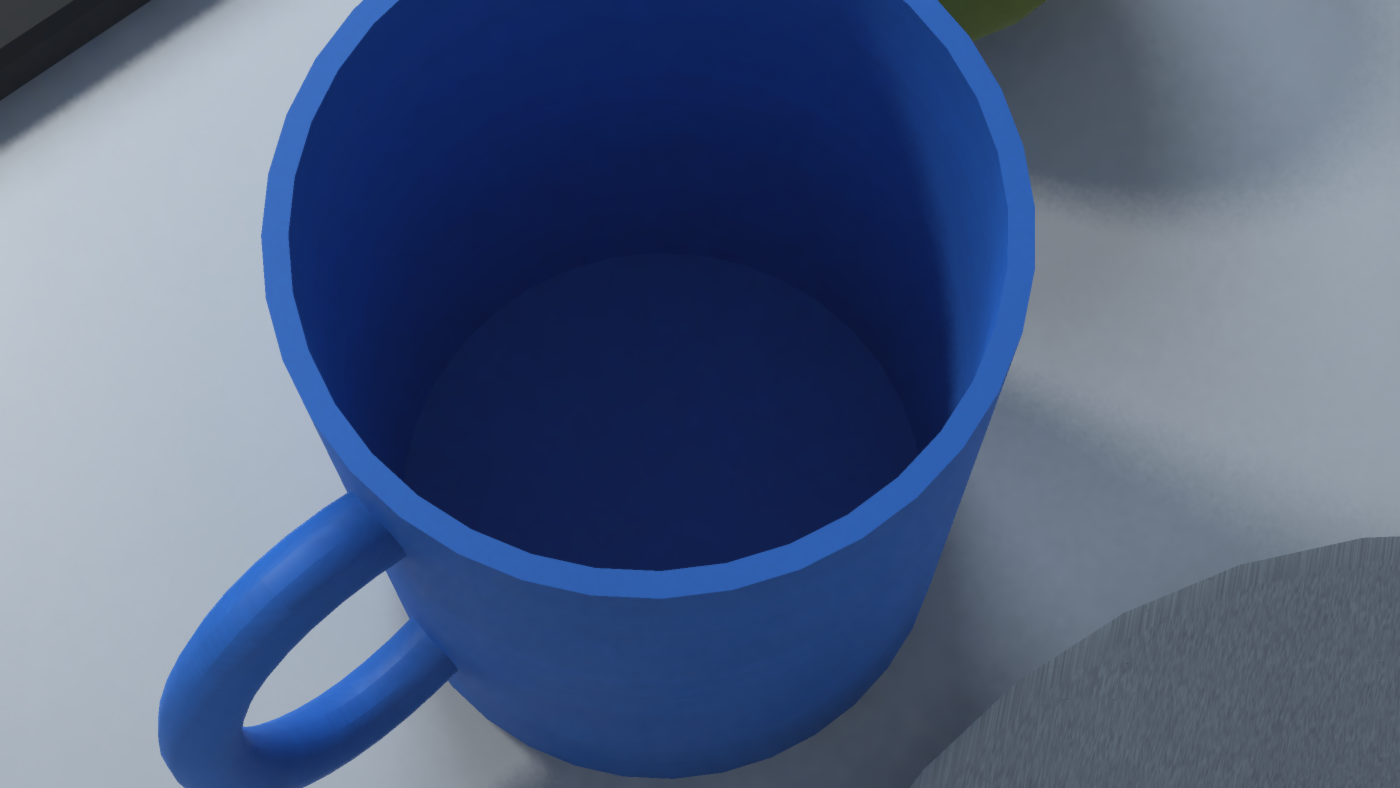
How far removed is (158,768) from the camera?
1.184ft

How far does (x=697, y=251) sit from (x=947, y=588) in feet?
0.216

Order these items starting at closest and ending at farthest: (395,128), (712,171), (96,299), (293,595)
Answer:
(293,595) < (395,128) < (712,171) < (96,299)

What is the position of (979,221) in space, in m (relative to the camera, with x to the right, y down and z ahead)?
(0.033, -0.021, 0.289)

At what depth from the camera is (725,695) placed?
1.006 ft

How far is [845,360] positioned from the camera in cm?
37.7

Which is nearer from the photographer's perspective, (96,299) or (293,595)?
(293,595)

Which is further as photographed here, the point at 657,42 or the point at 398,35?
the point at 657,42

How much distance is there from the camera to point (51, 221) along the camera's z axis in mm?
389

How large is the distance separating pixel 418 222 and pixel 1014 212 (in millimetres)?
94

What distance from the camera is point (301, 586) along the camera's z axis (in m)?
0.270

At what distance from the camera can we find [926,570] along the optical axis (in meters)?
0.320

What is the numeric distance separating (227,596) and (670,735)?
78 millimetres

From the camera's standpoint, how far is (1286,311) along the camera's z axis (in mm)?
384

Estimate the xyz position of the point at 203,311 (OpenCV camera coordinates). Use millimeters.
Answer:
(-79, -13, 384)

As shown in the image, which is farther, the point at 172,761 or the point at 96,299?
the point at 96,299

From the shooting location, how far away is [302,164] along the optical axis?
27.2 centimetres

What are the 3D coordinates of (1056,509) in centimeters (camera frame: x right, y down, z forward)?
(5.5, 1.8, 37.4)

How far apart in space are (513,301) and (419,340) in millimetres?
28

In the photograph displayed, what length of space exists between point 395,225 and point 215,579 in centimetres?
7.9

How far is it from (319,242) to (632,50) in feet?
0.175

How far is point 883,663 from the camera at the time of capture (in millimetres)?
355

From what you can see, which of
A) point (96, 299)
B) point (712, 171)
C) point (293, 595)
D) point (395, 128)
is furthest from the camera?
point (96, 299)
